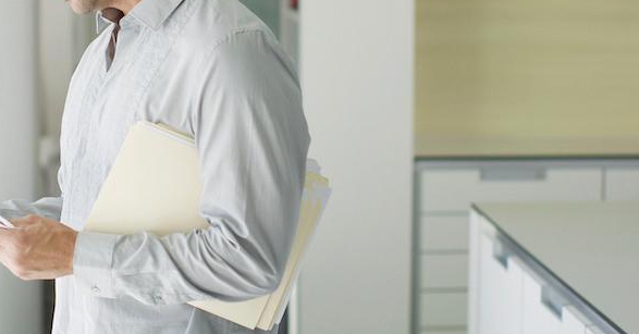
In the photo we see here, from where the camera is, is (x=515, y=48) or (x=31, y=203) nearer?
(x=31, y=203)

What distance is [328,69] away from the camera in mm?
4183

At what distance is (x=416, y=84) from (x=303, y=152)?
3468 millimetres

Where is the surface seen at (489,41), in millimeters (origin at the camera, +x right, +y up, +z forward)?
(659, 489, 5037)

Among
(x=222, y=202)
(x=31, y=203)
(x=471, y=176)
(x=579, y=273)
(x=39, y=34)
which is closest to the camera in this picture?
(x=222, y=202)

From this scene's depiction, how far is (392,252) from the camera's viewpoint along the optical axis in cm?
430

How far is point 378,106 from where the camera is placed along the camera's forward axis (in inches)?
166

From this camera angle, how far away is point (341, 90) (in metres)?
4.20

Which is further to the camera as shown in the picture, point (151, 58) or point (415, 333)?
point (415, 333)

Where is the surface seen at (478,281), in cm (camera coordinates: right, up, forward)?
(42, -30, 342)

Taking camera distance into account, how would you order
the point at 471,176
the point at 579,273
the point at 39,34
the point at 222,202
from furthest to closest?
the point at 39,34, the point at 471,176, the point at 579,273, the point at 222,202

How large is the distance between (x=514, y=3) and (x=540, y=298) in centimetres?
246

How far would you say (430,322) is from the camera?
441 centimetres

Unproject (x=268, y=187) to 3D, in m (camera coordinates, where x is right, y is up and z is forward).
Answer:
(-0.06, -0.02, 1.49)

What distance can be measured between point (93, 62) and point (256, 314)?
0.44 meters

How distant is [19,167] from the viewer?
4.23 metres

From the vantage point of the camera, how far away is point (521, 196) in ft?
14.5

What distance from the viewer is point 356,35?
4.18 m

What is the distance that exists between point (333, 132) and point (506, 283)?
126cm

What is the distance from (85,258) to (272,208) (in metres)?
0.24

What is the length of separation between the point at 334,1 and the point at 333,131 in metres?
0.42

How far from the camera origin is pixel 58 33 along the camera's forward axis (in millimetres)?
5876

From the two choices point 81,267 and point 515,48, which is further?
point 515,48
